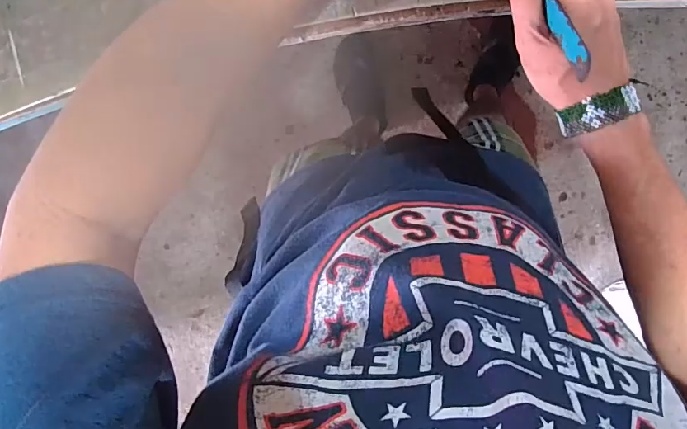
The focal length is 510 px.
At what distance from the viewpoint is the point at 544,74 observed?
303 millimetres

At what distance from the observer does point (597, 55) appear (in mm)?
280

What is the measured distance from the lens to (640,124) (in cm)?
29.3

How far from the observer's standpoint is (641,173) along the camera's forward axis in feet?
0.952

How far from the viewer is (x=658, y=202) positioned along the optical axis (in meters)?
0.286

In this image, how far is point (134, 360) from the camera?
20.3 centimetres

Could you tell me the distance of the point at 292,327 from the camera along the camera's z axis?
31.4cm

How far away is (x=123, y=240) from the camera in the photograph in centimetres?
23.7

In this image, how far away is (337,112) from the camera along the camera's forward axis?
47.66 inches
